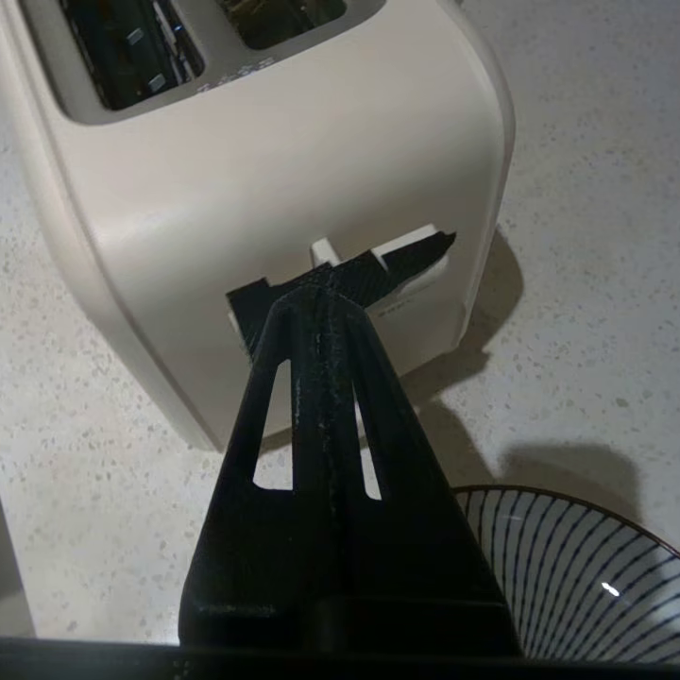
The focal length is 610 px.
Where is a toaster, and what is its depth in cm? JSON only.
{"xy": [264, 138], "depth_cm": 14.8}
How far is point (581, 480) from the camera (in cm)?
26.8
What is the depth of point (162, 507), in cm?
28.3
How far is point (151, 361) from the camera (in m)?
0.17
